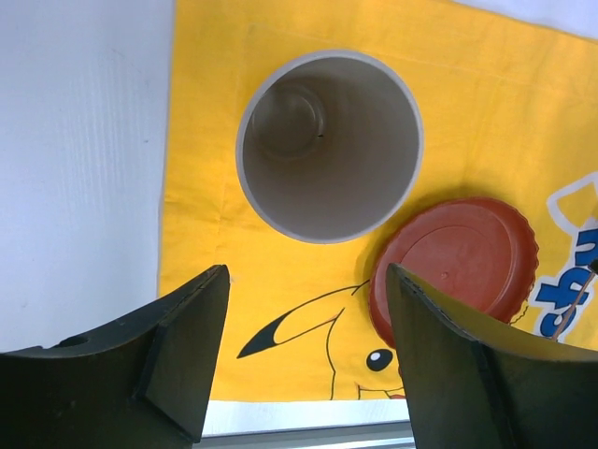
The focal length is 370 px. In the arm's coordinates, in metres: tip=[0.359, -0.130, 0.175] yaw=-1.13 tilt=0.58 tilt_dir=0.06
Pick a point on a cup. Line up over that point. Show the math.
Cup: at (328, 145)
Where the gripper would land: (293, 246)
Error right in the picture ≈ 0.050 m
Error up in the picture ≈ 0.032 m
Picture right, in the arm's axes = (cos(yaw), sin(yaw)) = (cos(-1.13), sin(-1.13)) = (0.427, -0.904)
Picture up, in the arm's axes = (-sin(yaw), cos(yaw)) = (0.904, 0.427)
Move = error right · picture right + error up · picture up = 0.050 · (0.427, -0.904) + 0.032 · (0.904, 0.427) = (0.050, -0.032) m
Goal = tip + move = (0.359, -0.130) + (0.050, -0.032) = (0.409, -0.162) m
Distance to move = √(0.050² + (-0.032)²) = 0.059 m
Lined up already (within 0.02 m)? 0.059 ≥ 0.02, so no
